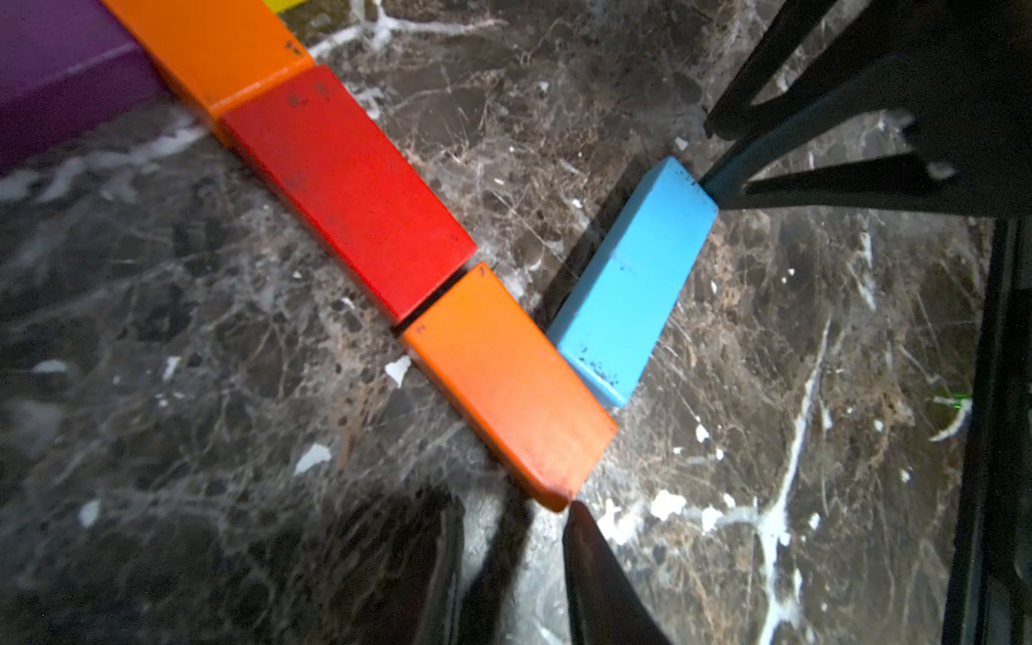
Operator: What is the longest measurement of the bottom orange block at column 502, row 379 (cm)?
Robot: 6.1
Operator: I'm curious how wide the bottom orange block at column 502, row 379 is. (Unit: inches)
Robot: 1.2
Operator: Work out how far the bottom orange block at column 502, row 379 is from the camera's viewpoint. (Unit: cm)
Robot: 9.5
